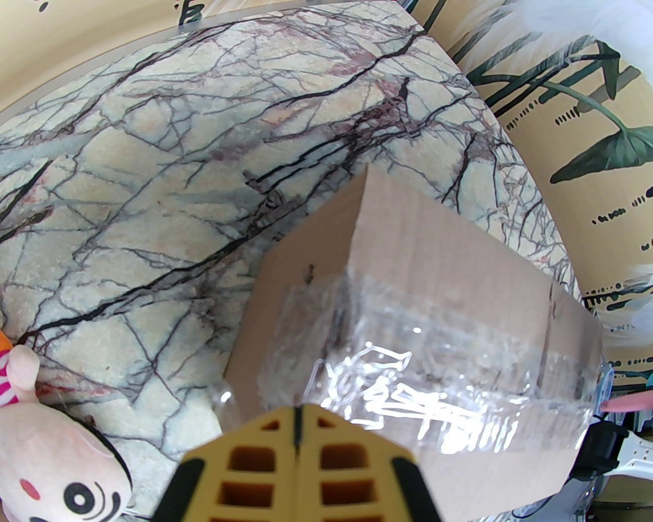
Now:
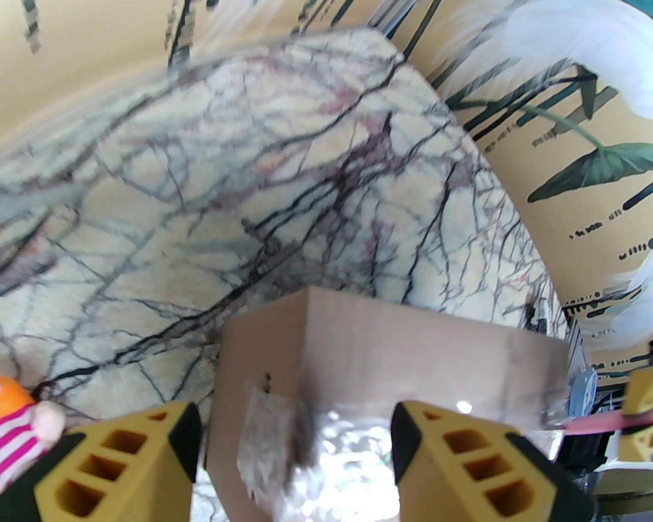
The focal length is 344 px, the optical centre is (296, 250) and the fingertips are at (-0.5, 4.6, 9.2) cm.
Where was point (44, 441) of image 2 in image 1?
[16, 387]
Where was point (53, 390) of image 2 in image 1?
[36, 340]
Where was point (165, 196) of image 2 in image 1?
[165, 145]
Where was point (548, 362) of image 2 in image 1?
[581, 332]
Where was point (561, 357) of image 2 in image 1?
[594, 331]
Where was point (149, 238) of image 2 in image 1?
[145, 186]
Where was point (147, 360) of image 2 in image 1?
[133, 312]
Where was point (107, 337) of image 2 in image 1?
[95, 287]
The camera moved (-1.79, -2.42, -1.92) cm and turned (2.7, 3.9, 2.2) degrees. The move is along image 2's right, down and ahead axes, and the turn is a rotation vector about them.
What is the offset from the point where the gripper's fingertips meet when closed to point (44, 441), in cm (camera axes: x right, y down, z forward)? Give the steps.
Same point in image 1: (16, 387)
Lens distortion: too large to triangulate
Estimated depth ≈ 14.1 cm
Right of the camera ≈ -16.3 cm
Down from the camera ≈ 12.3 cm
From the fingertips = (right, down, depth) - fingertips = (-16.3, 12.3, 14.1) - (-0.5, 4.6, 9.2) = (-15.8, 7.7, 4.9) cm
Between the fingers? no
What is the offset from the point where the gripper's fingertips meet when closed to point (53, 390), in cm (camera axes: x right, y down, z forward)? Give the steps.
Same point in image 1: (36, 340)
Lens distortion: too large to triangulate
Estimated depth ≈ 19.5 cm
Right of the camera ≈ -19.1 cm
Down from the camera ≈ 11.0 cm
From the fingertips = (right, down, depth) - fingertips = (-19.1, 11.0, 19.5) - (-0.5, 4.6, 9.2) = (-18.6, 6.4, 10.3) cm
Between the fingers? no
